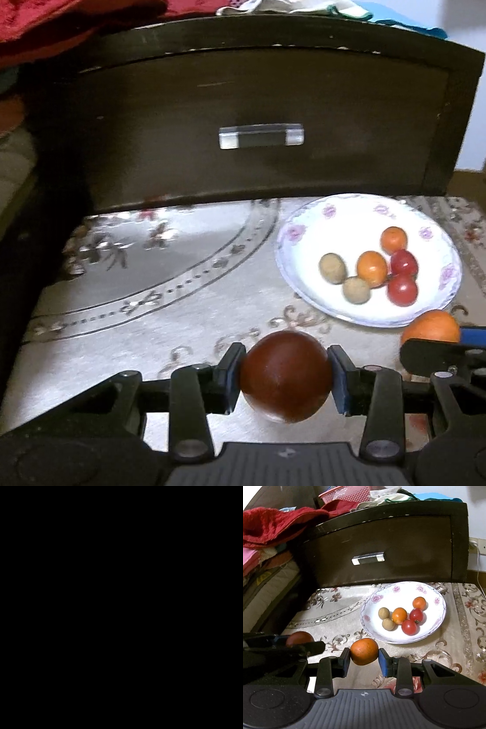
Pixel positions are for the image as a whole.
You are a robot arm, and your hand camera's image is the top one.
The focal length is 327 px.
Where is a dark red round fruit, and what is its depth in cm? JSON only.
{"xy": [286, 377], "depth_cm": 11.7}
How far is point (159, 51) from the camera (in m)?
0.25
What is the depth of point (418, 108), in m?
0.33
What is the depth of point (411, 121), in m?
0.34
